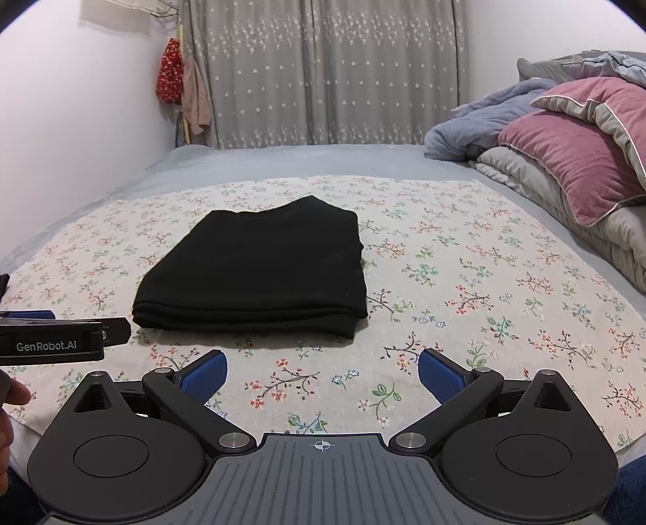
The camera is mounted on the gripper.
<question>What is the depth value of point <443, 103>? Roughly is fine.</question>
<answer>1973 millimetres</answer>
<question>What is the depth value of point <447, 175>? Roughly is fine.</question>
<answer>803 millimetres</answer>
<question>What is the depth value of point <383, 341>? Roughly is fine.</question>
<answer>257 millimetres</answer>
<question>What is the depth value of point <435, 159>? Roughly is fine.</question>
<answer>1039 millimetres</answer>
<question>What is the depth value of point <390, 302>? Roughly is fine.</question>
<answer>306 millimetres</answer>
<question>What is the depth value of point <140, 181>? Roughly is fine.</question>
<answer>1003 millimetres</answer>
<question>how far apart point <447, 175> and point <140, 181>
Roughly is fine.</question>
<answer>1124 millimetres</answer>
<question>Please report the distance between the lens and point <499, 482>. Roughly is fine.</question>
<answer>39 millimetres</answer>
